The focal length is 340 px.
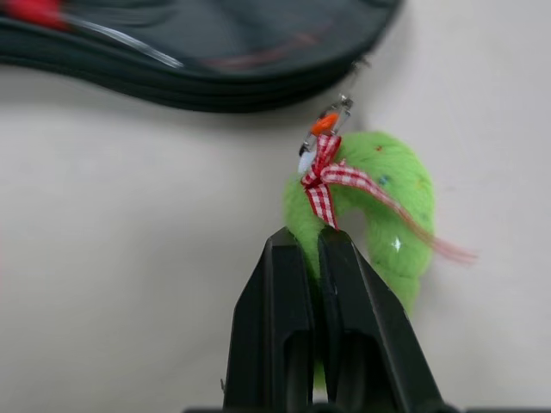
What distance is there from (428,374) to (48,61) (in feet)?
0.501

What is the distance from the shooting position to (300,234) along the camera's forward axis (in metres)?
0.086

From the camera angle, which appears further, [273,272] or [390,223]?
[390,223]

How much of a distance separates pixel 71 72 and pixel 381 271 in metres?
0.131

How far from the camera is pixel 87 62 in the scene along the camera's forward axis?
0.125m

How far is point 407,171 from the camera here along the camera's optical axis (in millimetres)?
98

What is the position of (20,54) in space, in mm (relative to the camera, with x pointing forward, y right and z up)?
(121, -91, 55)

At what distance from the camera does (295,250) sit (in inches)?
3.00

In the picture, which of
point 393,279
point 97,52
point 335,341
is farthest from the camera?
point 97,52

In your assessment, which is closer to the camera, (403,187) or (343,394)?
(343,394)

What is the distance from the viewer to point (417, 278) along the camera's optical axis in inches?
3.80

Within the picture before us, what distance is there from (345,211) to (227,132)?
0.060 metres

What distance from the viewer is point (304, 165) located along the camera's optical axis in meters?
0.095

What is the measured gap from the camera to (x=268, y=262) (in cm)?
7.4

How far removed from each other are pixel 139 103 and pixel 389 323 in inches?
4.70

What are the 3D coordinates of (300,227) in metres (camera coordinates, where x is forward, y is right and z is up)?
(0.087, 0.007, -0.005)

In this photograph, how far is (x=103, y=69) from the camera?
0.414 feet

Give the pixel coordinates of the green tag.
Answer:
(379, 211)
